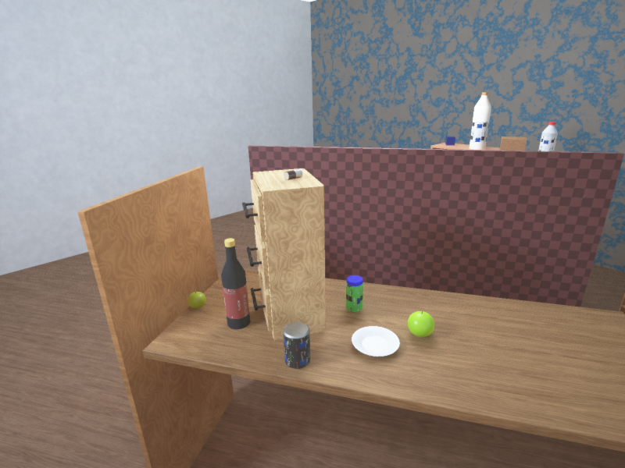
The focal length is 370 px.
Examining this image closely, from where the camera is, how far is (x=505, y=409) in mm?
897

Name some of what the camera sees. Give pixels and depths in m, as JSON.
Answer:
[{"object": "bottle", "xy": [234, 289], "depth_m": 1.163}, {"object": "can", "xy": [297, 345], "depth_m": 1.006}, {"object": "plate", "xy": [375, 341], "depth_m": 1.139}, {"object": "jar", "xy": [354, 293], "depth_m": 1.257}]

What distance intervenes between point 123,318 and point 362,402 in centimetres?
126.7

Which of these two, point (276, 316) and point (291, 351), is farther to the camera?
point (276, 316)

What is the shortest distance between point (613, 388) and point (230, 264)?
3.547ft

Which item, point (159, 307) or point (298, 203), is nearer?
point (298, 203)

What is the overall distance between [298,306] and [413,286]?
821 millimetres

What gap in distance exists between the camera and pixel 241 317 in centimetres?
120.5

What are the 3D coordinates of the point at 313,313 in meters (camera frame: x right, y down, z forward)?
(0.004, 0.250, 1.162)

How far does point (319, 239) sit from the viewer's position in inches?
42.32

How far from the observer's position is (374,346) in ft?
3.66

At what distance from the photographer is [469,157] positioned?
1.49 metres

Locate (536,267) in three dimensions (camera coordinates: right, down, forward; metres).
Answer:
(0.950, 0.141, 1.581)

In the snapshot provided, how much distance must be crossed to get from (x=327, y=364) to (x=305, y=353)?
0.08 m

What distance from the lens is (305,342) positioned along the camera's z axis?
1.01 m

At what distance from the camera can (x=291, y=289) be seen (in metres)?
1.11

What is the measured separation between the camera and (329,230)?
178.1cm

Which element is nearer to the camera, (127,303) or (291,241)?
(291,241)
